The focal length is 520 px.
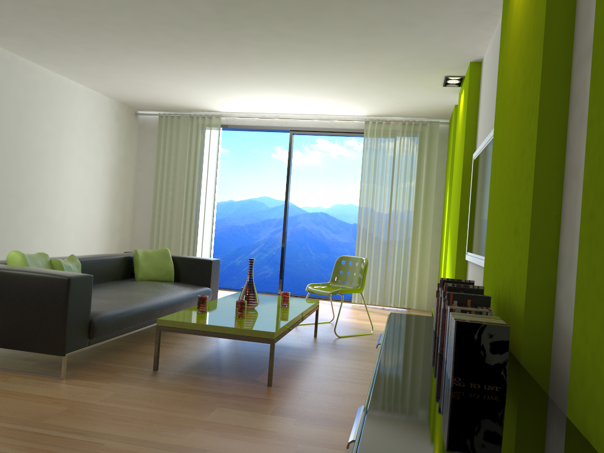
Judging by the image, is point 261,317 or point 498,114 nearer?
point 498,114

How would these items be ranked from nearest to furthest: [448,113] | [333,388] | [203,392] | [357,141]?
[203,392]
[333,388]
[448,113]
[357,141]

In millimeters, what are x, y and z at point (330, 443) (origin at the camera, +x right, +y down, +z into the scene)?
(136, 1034, 2496)

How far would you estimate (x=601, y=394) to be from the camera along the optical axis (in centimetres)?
113

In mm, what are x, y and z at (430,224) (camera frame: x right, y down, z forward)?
(1740, -28, 7095)

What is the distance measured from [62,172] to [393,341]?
555 cm

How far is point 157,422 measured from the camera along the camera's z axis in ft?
8.53

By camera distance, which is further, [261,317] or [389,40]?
[389,40]

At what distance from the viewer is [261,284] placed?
545 inches

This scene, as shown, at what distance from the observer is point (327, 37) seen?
4.41 m

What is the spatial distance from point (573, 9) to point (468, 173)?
291cm

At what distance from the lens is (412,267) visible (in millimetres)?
7142

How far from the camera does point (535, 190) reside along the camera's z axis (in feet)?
6.27

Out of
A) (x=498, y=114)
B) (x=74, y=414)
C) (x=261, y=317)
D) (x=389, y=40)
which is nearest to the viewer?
(x=74, y=414)

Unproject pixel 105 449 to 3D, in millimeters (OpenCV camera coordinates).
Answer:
(-848, 963, 2261)

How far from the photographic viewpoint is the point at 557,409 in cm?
140

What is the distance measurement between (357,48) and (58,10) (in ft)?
8.22

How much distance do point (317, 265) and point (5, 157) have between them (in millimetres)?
9163

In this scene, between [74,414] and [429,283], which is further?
[429,283]

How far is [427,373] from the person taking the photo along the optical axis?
1.67 m

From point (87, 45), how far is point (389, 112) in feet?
12.4

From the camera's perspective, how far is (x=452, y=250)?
5179 mm

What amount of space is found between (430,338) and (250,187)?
11.8m
